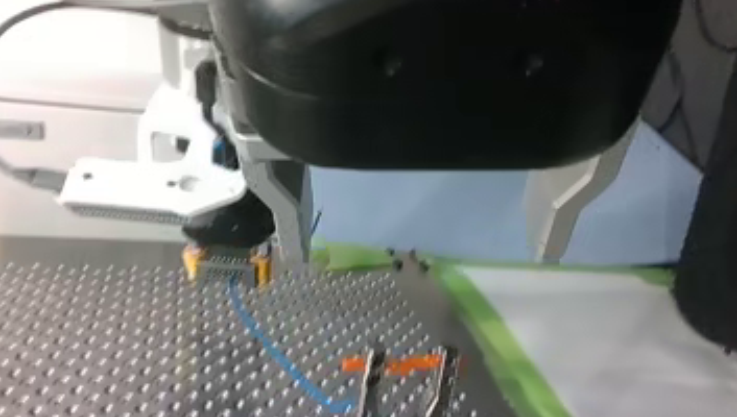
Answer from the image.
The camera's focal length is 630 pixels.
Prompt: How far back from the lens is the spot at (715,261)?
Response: Looks like 672 mm.

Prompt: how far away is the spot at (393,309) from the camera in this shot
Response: Its depth is about 579 mm.

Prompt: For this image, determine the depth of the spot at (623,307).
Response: It's 676 mm away.

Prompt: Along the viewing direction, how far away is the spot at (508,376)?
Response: Somewhere near 500 mm.

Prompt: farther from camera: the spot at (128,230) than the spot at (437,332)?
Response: Yes

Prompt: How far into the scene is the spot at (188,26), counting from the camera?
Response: Approximately 364 mm.

